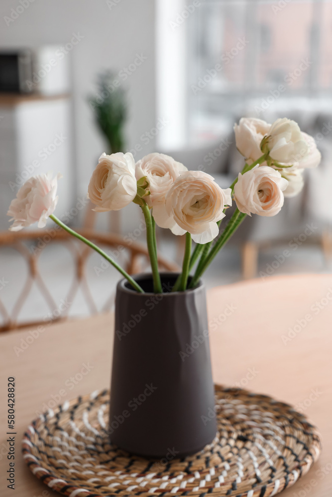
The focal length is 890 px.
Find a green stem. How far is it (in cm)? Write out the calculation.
Pixel: (99, 252)
Edge pixels: (51, 214), (143, 290)
Size in the image = √((143 − 51)² + (290 − 214)²) = 119 px
Physical size ≈ 14.1 cm
Distance from the camera = focal length × physical size / size in the image = 890 × 14.1 / 119 = 105.5 cm
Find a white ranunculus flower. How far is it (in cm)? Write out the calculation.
Pixel: (158, 179)
Edge pixels: (157, 223), (159, 153)
Size in the image = √((159 − 157)² + (223 − 153)²) = 70 px
Physical size ≈ 7.9 cm
Distance from the camera = focal length × physical size / size in the image = 890 × 7.9 / 70 = 100.4 cm
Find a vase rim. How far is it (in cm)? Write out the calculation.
Pixel: (148, 276)
Edge pixels: (117, 284), (204, 286)
Size in the image = √((204 − 117)² + (286 − 284)²) = 87 px
Physical size ≈ 10.9 cm
Distance from the camera = focal length × physical size / size in the image = 890 × 10.9 / 87 = 111.5 cm
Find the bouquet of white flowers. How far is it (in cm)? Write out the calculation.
Pixel: (186, 192)
Edge pixels: (12, 227), (318, 162)
Size in the image = √((318 − 12)² + (227 − 162)²) = 313 px
Physical size ≈ 35.2 cm
Distance from the camera = focal length × physical size / size in the image = 890 × 35.2 / 313 = 100.1 cm
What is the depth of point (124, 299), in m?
1.102
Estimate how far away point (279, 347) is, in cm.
147.3
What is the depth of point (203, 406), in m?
1.124
